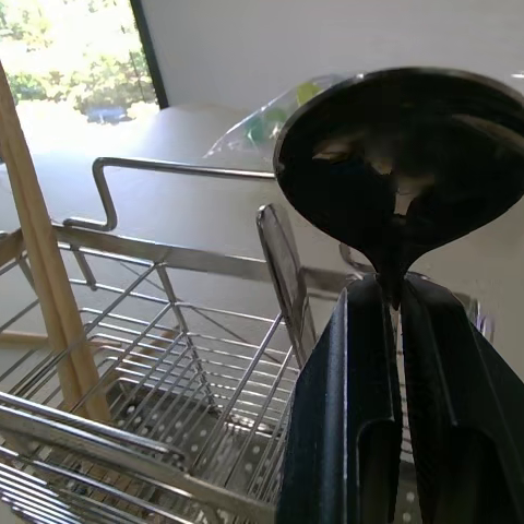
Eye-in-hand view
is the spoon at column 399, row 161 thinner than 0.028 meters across no
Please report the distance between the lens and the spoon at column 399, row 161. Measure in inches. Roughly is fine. approximately 3 inches
